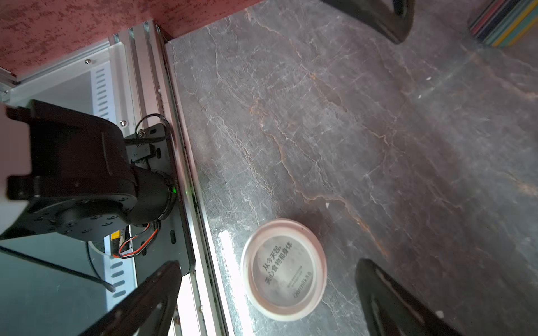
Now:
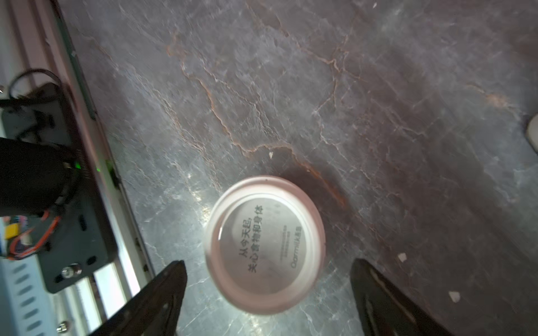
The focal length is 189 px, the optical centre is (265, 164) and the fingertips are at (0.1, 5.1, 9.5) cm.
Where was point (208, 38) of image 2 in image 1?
[283, 105]
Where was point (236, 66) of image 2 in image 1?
[303, 130]
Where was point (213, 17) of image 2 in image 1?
[288, 90]
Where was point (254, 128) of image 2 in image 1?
[314, 181]
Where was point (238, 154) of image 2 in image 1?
[299, 200]
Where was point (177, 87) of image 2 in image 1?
[255, 139]
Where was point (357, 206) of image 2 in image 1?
[399, 261]
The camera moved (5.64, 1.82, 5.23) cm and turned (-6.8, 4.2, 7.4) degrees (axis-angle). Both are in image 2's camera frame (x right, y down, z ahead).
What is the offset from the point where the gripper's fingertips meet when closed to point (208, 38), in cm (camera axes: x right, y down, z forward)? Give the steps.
In image 1: (283, 105)
Lens distortion: small
Without the rotation = (283, 105) rotated by (6.8, -4.2, -7.4) degrees = (260, 79)
Parallax in x = 260 - 208 = 52 px
Pixels from centre = 260 - 265 = -5 px
Depth = (focal length × move right - pixels from centre × move ahead) / parallax = (189 × 5.64 - (-5) × 5.23) / 52 = (1065.96 - (-26.15)) / 52 = 1092.11 / 52 = 21.0 cm
Right of the camera ≈ -6.3 cm
Down from the camera ≈ -13.1 cm
Offset = (right, down, depth) - fingertips = (-6.3, -13.1, 21.0) - (0.1, 5.1, 9.5) = (-6.4, -18.2, 11.5) cm
Would the fingertips close on that exact spot? no
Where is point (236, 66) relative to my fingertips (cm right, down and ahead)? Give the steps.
In image 1: (303, 130)
Lens distortion: small
Without the rotation = (303, 130) rotated by (6.8, -4.2, -7.4) degrees = (283, 103)
Parallax in x = 283 - 236 = 47 px
Pixels from centre = 283 - 265 = 18 px
Depth = (focal length × move right - pixels from centre × move ahead) / parallax = (189 × 5.64 - 18 × 5.23) / 47 = (1065.96 - 94.14) / 47 = 971.82 / 47 = 20.7 cm
Right of the camera ≈ -3.2 cm
Down from the camera ≈ -10.1 cm
Offset = (right, down, depth) - fingertips = (-3.2, -10.1, 20.7) - (0.1, 5.1, 9.5) = (-3.3, -15.2, 11.2) cm
Would the fingertips close on that exact spot? no
